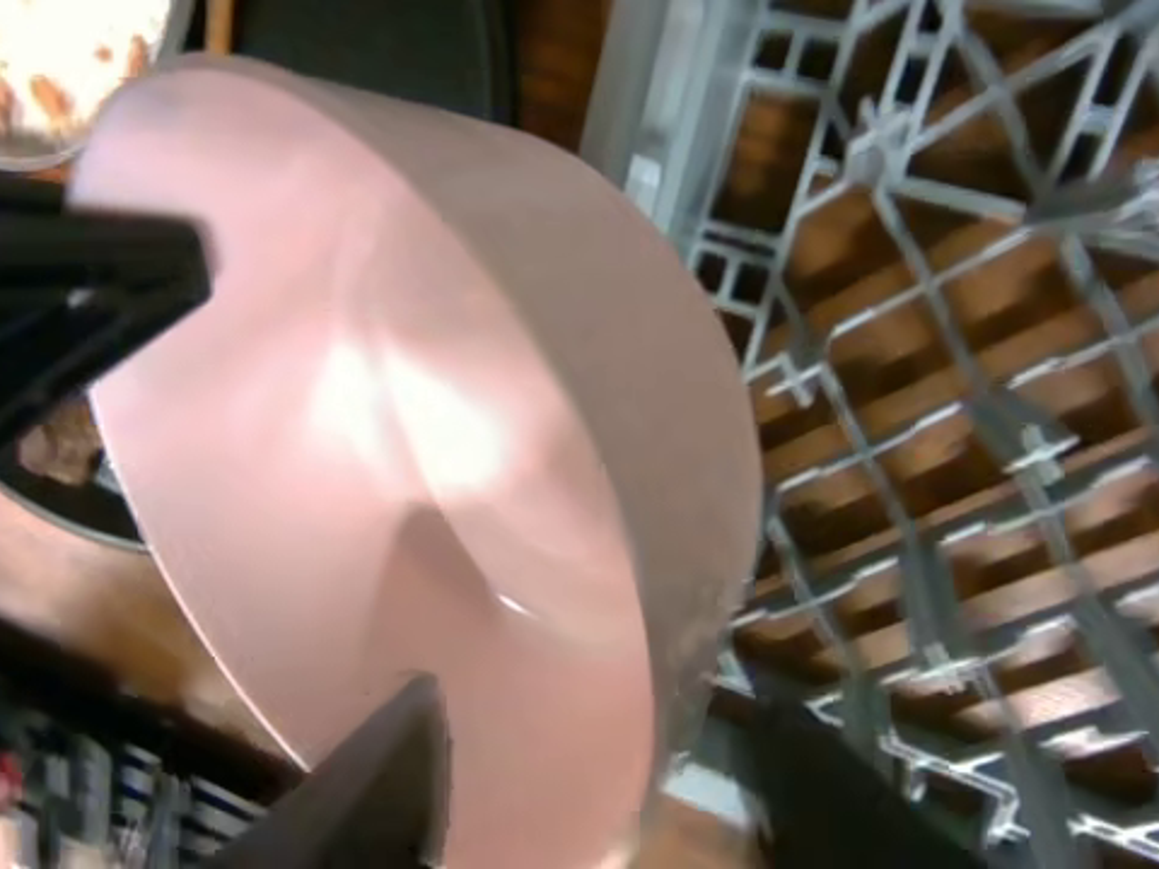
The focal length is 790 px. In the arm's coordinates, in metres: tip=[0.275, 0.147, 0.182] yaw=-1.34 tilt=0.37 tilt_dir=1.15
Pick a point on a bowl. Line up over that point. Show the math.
Bowl: pixel (18, 153)
Spot straight below the gripper: (757, 426)
Gap right in the image ≈ -0.311 m
Gap up in the image ≈ 0.101 m
Image right, in the arm's axes = (cos(yaw), sin(yaw)) = (cos(-1.34), sin(-1.34)) = (0.229, -0.973)
Image up, in the arm's axes = (-sin(yaw), cos(yaw)) = (0.973, 0.229)
Move = gap right × image right + gap up × image up = -0.311 × (0.229, -0.973) + 0.101 × (0.973, 0.229) = (0.027, 0.326) m
Goal = tip + move = (0.275, 0.147) + (0.027, 0.326) = (0.302, 0.473) m
Distance to move = √(0.027² + 0.326²) = 0.327 m
Lined up before moving (within 0.02 m)? 0.327 ≥ 0.02, so no
